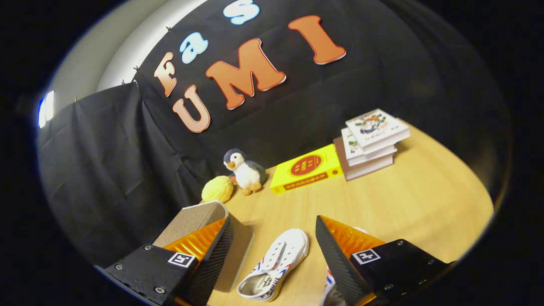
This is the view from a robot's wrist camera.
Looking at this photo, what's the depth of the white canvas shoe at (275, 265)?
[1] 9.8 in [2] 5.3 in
1
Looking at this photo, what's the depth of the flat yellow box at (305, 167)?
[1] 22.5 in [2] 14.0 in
1
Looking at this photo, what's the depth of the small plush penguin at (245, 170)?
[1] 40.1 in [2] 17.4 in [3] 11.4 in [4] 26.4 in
4
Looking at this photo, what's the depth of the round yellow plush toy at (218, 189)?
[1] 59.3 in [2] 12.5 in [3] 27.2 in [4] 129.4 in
3
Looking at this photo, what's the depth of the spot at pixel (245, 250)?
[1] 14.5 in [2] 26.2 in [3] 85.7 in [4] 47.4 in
1
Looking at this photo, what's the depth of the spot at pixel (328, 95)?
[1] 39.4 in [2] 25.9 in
2
